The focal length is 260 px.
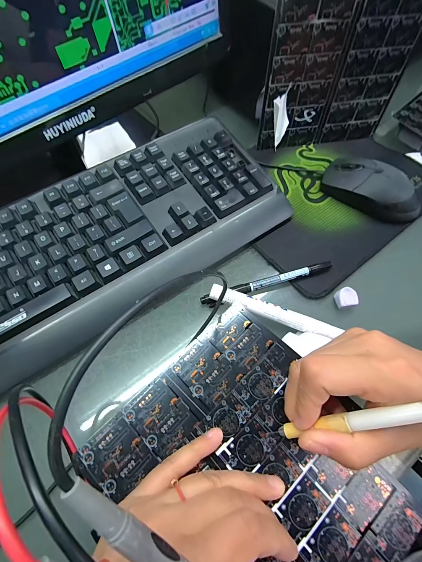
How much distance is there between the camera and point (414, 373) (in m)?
0.139

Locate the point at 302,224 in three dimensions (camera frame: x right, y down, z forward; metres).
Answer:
(0.107, -0.065, 0.319)

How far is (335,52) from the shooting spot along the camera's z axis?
307mm

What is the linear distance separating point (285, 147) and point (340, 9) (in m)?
0.130

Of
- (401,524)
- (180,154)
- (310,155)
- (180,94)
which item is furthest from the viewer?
(180,94)

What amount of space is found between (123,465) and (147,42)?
380 millimetres

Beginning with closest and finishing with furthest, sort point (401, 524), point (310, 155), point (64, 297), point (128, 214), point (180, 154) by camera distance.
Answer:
point (401, 524) → point (64, 297) → point (128, 214) → point (180, 154) → point (310, 155)

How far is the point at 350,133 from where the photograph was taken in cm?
38.5

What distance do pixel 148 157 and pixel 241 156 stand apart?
4.27 inches

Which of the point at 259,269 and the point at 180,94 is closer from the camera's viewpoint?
the point at 259,269

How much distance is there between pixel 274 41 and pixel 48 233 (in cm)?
29.6

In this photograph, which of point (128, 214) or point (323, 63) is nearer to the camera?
point (128, 214)

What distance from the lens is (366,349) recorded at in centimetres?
15.3

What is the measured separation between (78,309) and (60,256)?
0.183 feet

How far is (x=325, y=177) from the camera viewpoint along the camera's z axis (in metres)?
0.333

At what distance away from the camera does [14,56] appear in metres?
0.224

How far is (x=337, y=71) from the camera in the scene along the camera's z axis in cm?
32.1

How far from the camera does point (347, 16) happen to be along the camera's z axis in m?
0.285

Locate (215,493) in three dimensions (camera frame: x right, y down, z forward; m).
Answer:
(0.003, 0.121, 0.142)

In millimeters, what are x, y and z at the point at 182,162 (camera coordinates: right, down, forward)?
(-32, -129, 304)

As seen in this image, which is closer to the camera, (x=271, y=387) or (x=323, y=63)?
(x=271, y=387)

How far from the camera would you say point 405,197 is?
31.0 cm

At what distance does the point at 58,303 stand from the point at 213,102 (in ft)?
1.240
